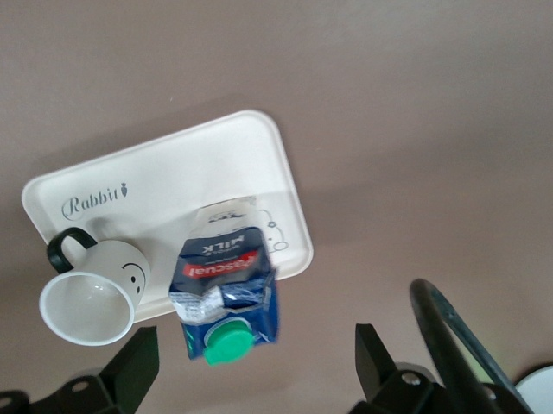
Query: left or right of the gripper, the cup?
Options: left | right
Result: left
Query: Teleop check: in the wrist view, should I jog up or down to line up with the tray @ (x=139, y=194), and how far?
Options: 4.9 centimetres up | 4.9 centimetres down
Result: 4.9 centimetres up
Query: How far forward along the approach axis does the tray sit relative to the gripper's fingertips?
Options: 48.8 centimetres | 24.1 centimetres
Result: 24.1 centimetres
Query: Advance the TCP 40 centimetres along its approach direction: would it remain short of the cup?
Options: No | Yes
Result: No
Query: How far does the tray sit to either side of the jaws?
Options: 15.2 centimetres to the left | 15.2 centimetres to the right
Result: 15.2 centimetres to the left
